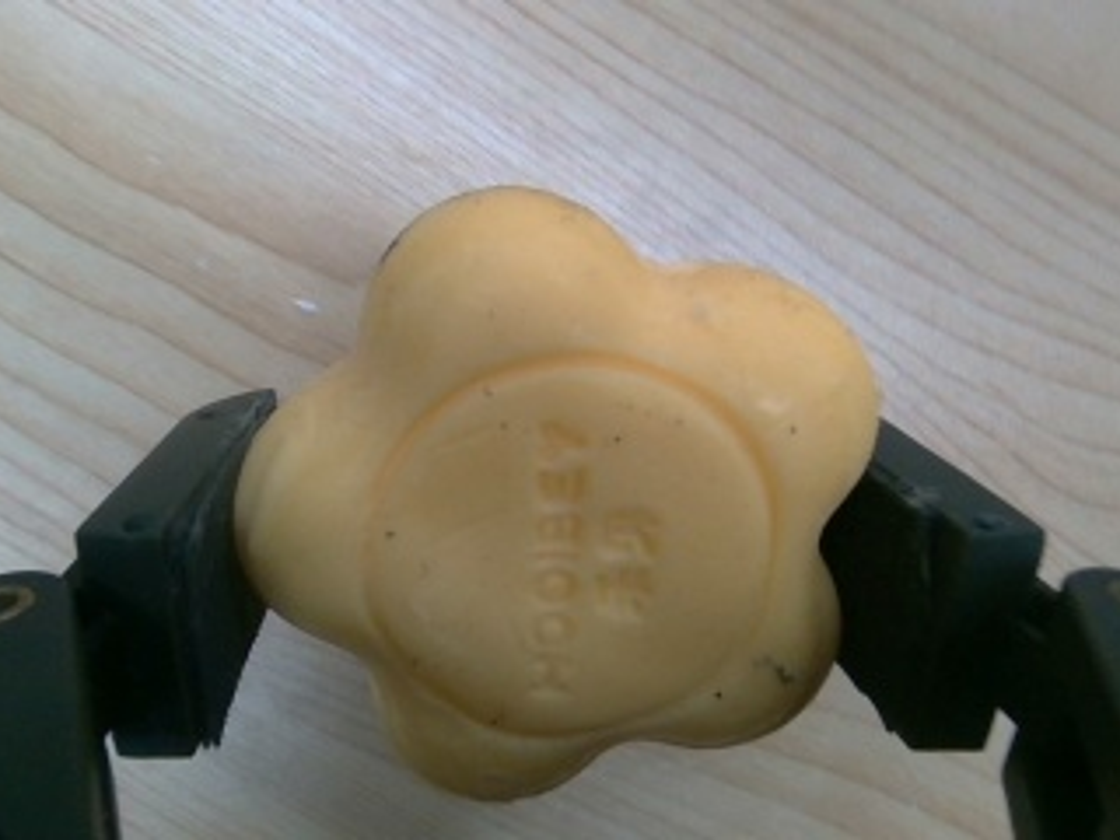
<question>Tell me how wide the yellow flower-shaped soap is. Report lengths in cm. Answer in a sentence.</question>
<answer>It measures about 6.0 cm.</answer>
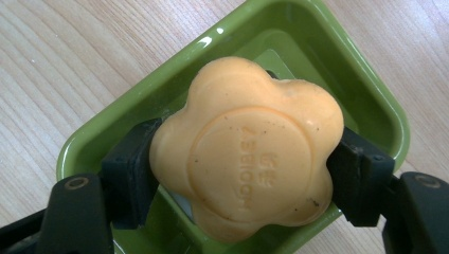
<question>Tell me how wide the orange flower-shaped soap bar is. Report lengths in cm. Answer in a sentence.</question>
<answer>It measures about 5.8 cm.</answer>
